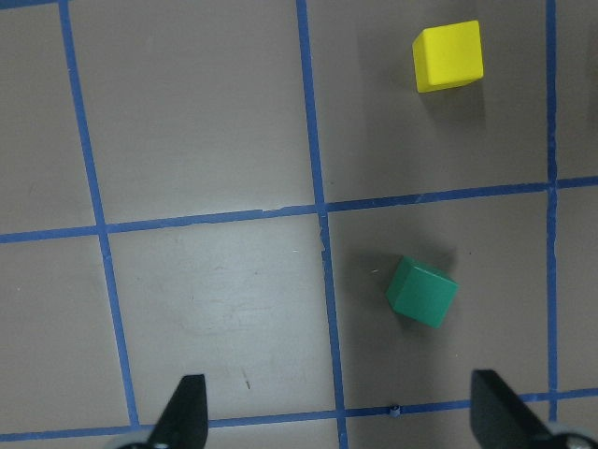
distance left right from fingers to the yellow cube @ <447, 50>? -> Right by 11.5 centimetres
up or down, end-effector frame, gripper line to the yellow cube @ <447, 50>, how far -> Up by 18.7 centimetres
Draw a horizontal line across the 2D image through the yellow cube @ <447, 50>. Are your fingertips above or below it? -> Below
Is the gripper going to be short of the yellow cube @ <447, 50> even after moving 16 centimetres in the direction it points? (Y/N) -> Y
